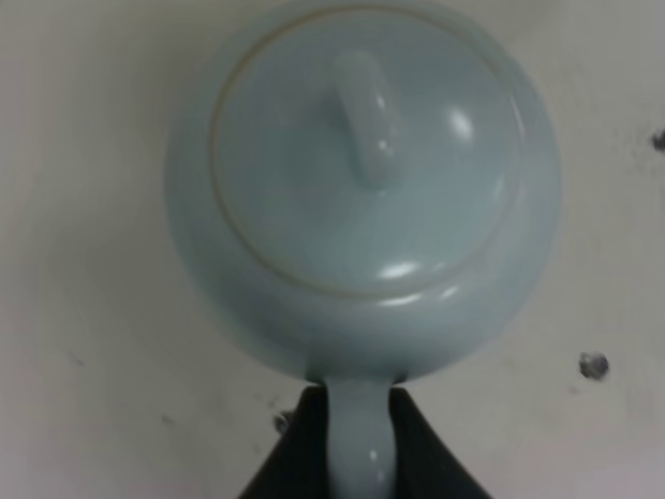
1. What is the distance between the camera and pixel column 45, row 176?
Roughly 27.2 cm.
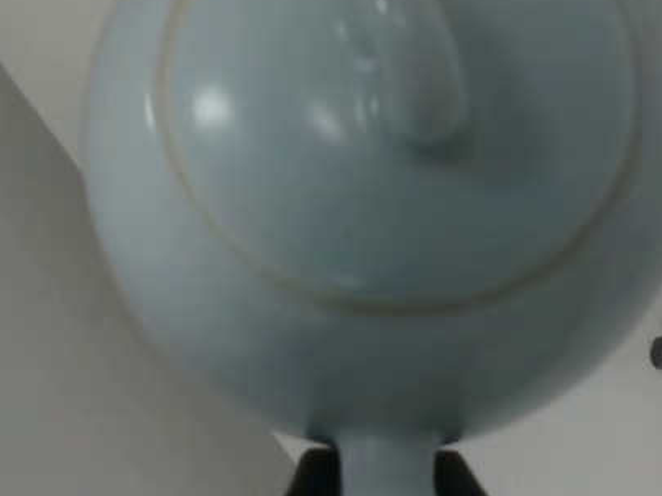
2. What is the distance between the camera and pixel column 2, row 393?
Roughly 39.6 cm.
